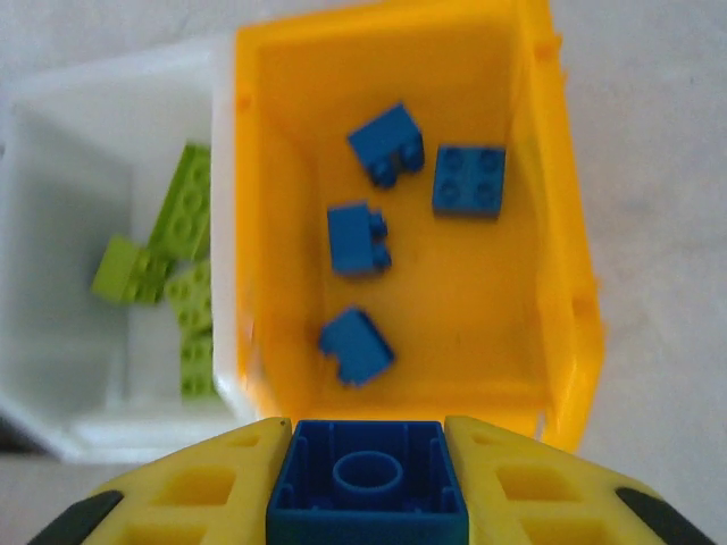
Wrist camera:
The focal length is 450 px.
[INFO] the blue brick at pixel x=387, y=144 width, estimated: 3.0cm
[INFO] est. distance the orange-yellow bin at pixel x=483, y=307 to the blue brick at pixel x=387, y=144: 9.0cm
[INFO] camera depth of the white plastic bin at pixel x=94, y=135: 23.6cm
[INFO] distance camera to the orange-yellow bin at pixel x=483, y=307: 21.6cm
